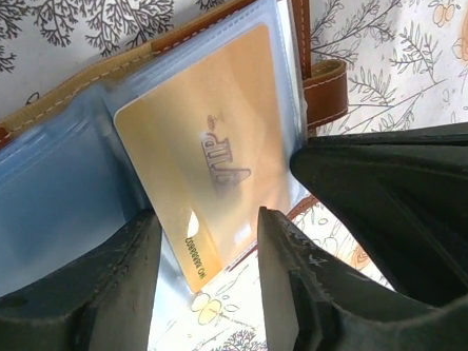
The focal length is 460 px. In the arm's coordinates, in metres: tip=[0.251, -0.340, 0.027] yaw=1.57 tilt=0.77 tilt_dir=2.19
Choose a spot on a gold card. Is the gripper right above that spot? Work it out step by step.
Gold card: pixel (198, 130)
Going straight down, the gripper lands at: (204, 213)
Gap right in the image ≈ -0.004 m
Gap up in the image ≈ 0.032 m
Image right, in the arm's axes = (cos(yaw), sin(yaw)) = (cos(1.57), sin(1.57)) = (0.001, 1.000)
Image up, in the arm's axes = (-sin(yaw), cos(yaw)) = (-1.000, 0.001)
Move = gap right × image right + gap up × image up = -0.004 × (0.001, 1.000) + 0.032 × (-1.000, 0.001) = (-0.032, -0.004) m
Goal = tip + move = (0.251, -0.340) + (-0.032, -0.004) = (0.219, -0.344) m
Length of the move = √((-0.032)² + (-0.004)²) = 0.032 m
Lined up (within 0.02 m)? 0.032 ≥ 0.02, so no
